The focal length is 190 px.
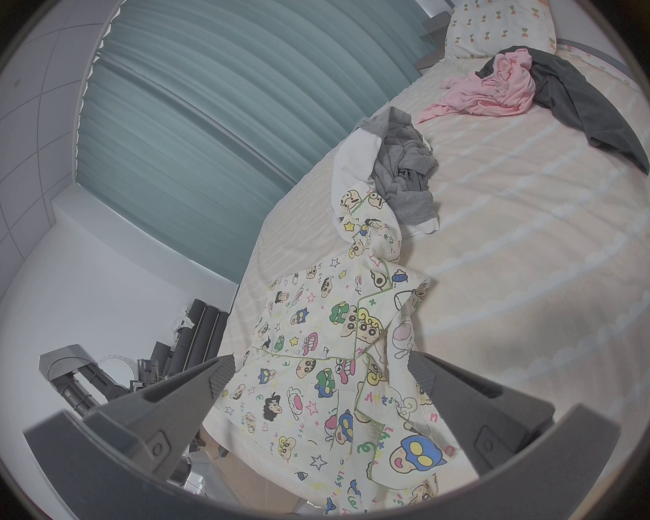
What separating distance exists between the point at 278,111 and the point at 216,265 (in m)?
1.92

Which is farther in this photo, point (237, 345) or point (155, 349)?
point (155, 349)

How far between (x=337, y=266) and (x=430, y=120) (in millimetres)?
526

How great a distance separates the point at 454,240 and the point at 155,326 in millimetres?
2637

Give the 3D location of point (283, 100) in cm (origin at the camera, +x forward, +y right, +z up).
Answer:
(103.0, -27.8, 111.2)

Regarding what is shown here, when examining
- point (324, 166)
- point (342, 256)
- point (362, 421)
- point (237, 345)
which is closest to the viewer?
point (362, 421)

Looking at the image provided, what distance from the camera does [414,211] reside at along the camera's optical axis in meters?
0.28

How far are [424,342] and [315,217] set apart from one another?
56.4 centimetres

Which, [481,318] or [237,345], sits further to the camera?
[237,345]

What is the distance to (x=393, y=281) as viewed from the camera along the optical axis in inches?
8.53

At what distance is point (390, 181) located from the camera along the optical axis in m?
0.32

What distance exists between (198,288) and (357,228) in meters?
2.34

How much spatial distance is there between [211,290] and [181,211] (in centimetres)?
104.4

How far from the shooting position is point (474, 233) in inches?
8.76

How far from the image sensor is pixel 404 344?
18.9 cm

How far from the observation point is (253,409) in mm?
345

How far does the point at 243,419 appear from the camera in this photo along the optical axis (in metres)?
0.34

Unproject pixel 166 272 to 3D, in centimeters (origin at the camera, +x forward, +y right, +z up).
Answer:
(177.2, -188.6, -13.9)

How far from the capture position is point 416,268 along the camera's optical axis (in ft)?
0.89

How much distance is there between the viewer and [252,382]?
400 mm

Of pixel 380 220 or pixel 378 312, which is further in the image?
pixel 380 220

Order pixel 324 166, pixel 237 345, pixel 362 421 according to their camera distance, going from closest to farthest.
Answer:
pixel 362 421, pixel 237 345, pixel 324 166

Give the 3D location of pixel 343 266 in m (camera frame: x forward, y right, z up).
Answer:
(0.401, 0.041, -0.014)
